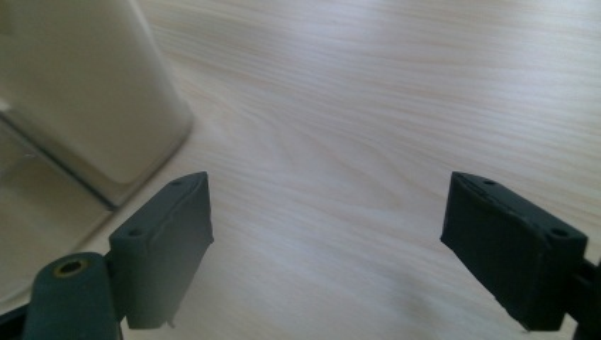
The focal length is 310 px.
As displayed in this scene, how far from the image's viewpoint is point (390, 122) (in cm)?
17.9

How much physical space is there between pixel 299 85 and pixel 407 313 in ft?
0.486

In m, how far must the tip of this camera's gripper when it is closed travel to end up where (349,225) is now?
0.041

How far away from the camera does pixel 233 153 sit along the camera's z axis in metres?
0.178

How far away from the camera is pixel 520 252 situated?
0.070 m

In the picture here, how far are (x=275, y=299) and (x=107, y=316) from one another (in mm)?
90

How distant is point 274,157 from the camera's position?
0.568ft

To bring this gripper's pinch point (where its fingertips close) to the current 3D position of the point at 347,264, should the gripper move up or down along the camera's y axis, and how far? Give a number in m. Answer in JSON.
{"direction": "down", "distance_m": 0.035}

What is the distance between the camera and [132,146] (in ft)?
0.500

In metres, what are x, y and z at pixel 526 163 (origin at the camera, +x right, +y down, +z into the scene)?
(0.114, -0.003, 0.154)

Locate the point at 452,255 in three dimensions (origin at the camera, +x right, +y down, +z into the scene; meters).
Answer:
(0.066, 0.037, 0.132)

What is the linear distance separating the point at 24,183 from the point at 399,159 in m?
0.217

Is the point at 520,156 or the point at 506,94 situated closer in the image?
the point at 520,156

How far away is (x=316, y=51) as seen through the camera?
8.94 inches

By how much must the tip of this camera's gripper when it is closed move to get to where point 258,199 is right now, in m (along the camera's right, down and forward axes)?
(-0.030, 0.009, 0.046)

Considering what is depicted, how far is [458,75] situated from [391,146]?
2.95 inches

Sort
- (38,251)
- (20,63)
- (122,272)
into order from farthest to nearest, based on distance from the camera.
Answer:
(38,251) > (20,63) > (122,272)

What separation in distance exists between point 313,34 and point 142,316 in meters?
0.226

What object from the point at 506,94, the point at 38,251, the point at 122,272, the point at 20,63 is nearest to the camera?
the point at 122,272

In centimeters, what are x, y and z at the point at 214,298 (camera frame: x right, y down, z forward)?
(-3.7, 5.5, 13.2)

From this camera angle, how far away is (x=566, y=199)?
14.1 cm

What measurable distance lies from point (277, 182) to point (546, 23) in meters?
0.225

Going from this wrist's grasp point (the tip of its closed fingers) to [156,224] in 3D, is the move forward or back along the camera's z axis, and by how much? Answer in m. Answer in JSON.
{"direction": "back", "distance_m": 0.044}

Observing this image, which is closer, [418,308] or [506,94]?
[418,308]

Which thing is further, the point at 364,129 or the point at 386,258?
the point at 364,129

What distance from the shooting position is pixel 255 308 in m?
0.129

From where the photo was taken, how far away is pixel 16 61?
103 millimetres
